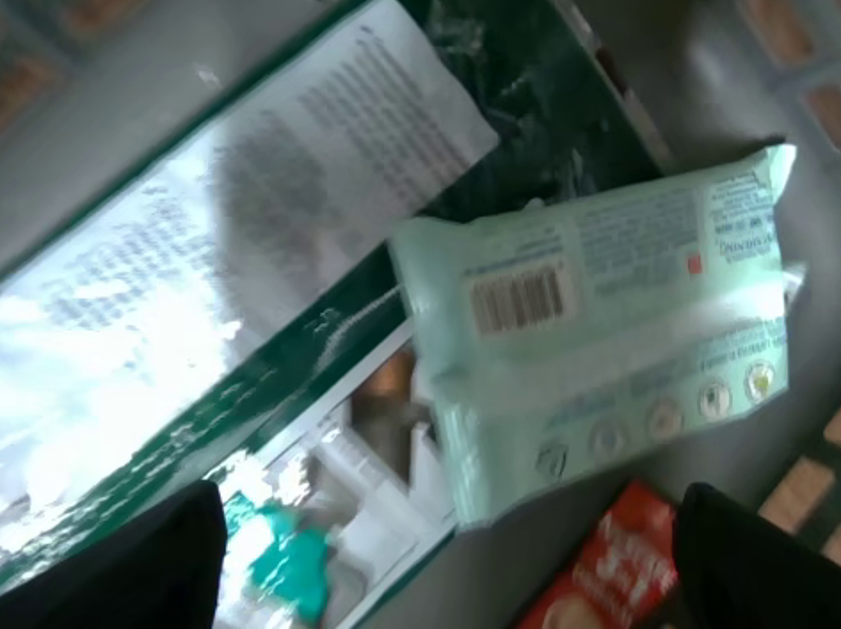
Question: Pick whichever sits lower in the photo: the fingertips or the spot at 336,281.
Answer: the fingertips

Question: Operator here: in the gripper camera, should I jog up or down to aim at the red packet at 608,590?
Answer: down

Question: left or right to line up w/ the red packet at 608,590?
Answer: right

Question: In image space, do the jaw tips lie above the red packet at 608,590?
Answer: yes

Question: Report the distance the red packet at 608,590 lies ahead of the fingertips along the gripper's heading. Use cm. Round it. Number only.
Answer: 6

